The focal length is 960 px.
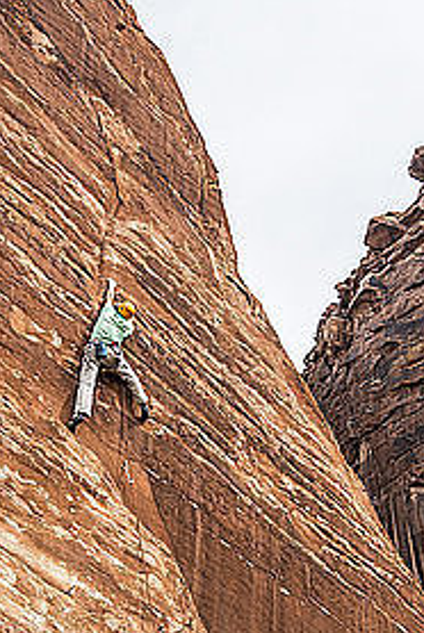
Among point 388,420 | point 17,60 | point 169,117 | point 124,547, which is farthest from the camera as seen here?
point 388,420

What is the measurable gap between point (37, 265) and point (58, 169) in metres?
1.99

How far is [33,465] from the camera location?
1033cm

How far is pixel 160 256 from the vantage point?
1494cm

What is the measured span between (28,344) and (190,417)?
313 cm

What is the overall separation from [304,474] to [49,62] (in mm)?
7372

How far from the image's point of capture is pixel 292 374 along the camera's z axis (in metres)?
17.2

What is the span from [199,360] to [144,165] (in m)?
3.63

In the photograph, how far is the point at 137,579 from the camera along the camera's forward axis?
11065 mm

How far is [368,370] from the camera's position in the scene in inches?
1782

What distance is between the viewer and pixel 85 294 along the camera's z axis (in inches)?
502

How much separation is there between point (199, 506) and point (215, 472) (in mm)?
727

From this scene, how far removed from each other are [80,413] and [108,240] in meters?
3.43

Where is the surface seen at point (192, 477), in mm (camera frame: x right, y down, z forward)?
(-256, 2181, 12933)

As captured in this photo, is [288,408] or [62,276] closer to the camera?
[62,276]

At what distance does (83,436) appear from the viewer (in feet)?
37.4

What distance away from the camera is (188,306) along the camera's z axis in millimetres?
14890

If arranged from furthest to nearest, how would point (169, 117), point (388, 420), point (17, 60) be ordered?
point (388, 420), point (169, 117), point (17, 60)

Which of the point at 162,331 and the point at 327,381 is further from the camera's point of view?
the point at 327,381

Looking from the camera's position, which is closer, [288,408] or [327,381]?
[288,408]

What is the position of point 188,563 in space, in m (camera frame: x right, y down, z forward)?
(-0.30, 3.19, 12.17)

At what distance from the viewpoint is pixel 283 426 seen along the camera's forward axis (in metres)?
15.6

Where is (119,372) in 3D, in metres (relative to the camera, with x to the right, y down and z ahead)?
(-1.18, 0.71, 12.23)
